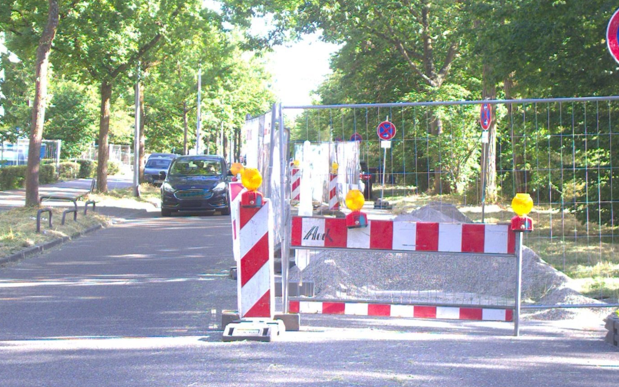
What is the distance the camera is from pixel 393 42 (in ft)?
195

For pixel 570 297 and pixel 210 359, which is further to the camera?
pixel 570 297

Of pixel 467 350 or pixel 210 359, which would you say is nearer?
pixel 210 359

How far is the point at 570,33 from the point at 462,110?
3317cm

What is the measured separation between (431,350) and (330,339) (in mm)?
1003

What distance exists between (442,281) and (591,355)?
19.3ft

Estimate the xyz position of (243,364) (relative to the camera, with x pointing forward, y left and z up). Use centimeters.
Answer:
(1149, 49, -126)

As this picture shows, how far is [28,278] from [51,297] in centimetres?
284

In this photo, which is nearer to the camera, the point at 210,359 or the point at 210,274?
the point at 210,359

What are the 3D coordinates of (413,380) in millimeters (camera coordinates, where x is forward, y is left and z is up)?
(10820, -720, -1295)

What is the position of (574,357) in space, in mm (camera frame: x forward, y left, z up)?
(12361, -2096, -1293)

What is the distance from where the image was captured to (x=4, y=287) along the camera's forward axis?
19.1 m

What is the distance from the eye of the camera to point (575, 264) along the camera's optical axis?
820 inches

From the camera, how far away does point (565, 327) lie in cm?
1466

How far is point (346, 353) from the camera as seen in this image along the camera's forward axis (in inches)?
486

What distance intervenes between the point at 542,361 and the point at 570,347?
42.4 inches

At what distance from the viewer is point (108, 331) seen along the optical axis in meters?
14.1

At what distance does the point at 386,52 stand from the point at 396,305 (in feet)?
165

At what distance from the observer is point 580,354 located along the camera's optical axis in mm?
12670

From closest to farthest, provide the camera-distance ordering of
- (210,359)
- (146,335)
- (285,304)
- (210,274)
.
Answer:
(210,359)
(146,335)
(285,304)
(210,274)

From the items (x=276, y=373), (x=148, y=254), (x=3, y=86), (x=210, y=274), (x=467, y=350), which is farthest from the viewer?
(x=3, y=86)

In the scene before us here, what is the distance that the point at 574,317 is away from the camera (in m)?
15.1

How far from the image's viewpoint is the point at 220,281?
19.4 metres
